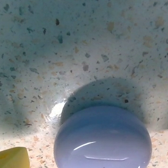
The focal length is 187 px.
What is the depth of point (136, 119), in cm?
9.1
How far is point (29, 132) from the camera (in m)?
0.103
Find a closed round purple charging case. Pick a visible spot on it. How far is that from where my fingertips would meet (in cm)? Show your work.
Where the fingertips would meet: at (99, 156), depth ≈ 9.3 cm
Closed round purple charging case: at (102, 146), depth ≈ 8.3 cm
Ahead = object depth − fingertip depth = 8.3 − 9.3 = -1.0 cm
Right of the fingertips ≈ 0.1 cm
Down from the fingertips ≈ -0.8 cm
Distance = √(ahead² + right² + down²) = √((-1.0)² + 0.1² + (-0.8)²) = 1.3 cm
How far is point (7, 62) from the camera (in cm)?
8.3
